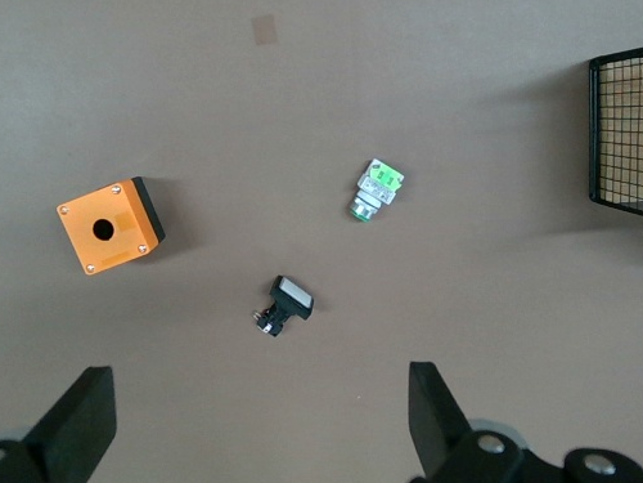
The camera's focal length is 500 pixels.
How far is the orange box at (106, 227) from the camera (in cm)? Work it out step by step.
Physical size ≈ 8.7 cm
Edges: (72, 241), (153, 209)
Size in the image = √((153 − 72)² + (241 − 209)²) = 87 px
Depth = focal length × physical size ÷ size in the image = 500 × 8.7 ÷ 87 = 50.0 cm
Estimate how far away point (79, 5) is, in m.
0.527
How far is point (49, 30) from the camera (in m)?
0.531
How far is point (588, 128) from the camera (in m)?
0.542
